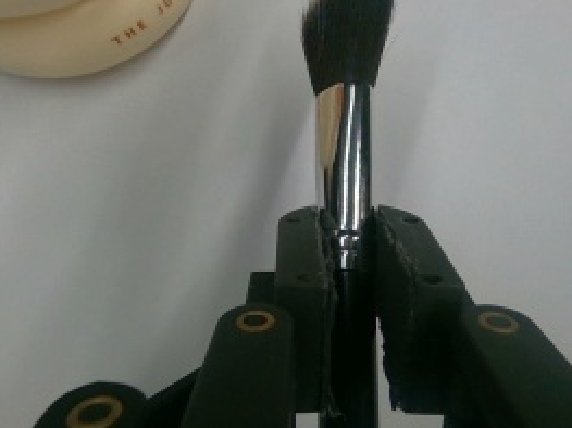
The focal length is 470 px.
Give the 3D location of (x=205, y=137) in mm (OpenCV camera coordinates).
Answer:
(-28, -27, 167)

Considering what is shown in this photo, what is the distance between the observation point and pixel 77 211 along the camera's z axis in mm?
163

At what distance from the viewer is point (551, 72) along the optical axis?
169 millimetres

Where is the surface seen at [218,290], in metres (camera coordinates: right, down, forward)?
(-0.022, 0.025, 0.156)

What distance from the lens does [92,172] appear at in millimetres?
166

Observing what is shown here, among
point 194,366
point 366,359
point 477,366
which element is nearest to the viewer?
point 477,366

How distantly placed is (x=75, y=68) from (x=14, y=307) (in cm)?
8.1

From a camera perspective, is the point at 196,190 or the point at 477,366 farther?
the point at 196,190

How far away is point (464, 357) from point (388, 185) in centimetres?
10.0

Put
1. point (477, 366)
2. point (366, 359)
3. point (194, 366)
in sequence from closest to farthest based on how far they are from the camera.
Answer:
point (477, 366) → point (366, 359) → point (194, 366)

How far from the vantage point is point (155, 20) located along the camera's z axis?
6.12 inches

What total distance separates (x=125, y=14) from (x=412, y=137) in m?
0.102

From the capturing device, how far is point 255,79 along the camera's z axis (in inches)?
6.74

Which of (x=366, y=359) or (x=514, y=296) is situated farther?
(x=514, y=296)

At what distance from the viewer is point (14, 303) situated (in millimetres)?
157

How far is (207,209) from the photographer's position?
0.162 meters

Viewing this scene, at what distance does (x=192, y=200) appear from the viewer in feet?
0.533

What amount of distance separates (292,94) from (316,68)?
7.1 centimetres

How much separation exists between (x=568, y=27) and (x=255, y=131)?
0.409ft

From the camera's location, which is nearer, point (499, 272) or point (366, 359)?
point (366, 359)

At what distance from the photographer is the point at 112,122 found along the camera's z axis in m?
0.169

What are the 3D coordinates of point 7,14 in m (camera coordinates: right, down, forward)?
(-0.076, -0.055, 0.133)

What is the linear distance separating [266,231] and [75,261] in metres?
0.064
